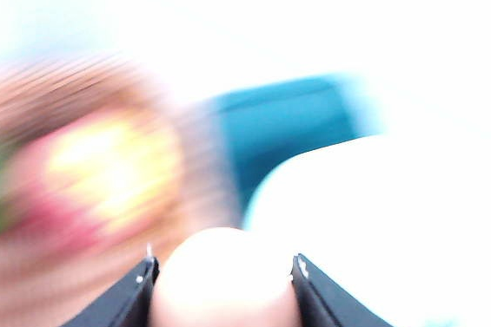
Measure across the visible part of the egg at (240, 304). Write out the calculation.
True size ≈ 3.9 cm
Edge pixels: (151, 304), (297, 304)
Apparent size = 297 − 151 = 146 px
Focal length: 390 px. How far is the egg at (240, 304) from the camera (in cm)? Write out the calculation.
Distance from the camera = focal length × true size ÷ apparent size = 390 × 3.9 ÷ 146 = 10.4 cm
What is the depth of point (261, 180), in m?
0.317
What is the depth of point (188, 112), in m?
0.317
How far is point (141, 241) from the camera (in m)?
0.254
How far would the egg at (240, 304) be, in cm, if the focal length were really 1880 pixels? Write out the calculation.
Distance from the camera = focal length × true size ÷ apparent size = 1880 × 3.9 ÷ 146 = 50.2 cm
